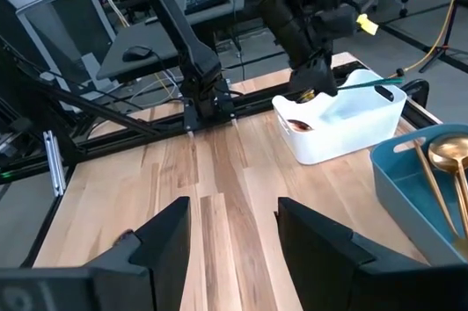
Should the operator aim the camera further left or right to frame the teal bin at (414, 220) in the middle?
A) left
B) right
B) right
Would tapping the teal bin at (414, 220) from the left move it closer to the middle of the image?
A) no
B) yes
A) no
